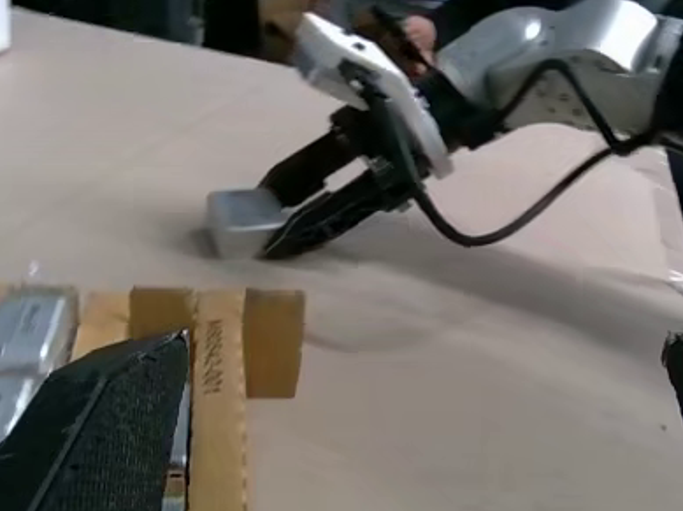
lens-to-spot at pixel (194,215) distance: 16.3 in.
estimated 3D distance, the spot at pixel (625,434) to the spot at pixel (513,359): 2.4 in.
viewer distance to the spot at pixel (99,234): 14.9 in.
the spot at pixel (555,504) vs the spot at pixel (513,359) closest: The spot at pixel (555,504).
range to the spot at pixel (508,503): 9.6 in.
